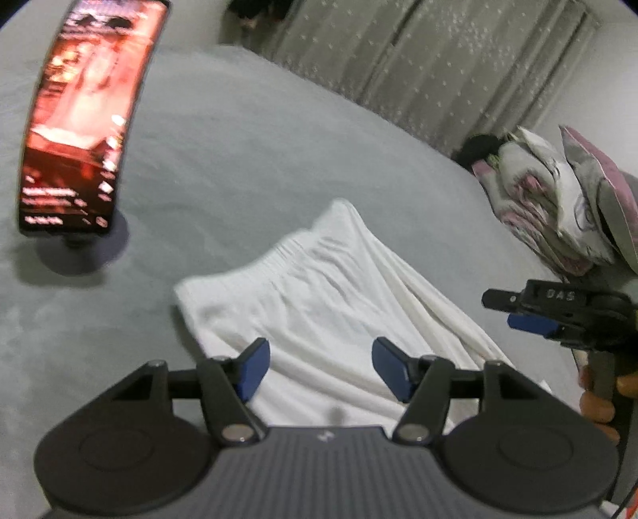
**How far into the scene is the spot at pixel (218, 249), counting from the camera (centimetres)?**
23 centimetres.

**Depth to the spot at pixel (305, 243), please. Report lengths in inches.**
11 inches.

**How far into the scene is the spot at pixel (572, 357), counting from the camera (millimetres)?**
Somewhere near 448 millimetres.

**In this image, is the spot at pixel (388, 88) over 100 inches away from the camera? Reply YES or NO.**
NO

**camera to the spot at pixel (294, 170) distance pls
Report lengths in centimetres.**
Maybe 40 centimetres.

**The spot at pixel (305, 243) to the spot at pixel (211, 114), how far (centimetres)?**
It's about 34 centimetres.

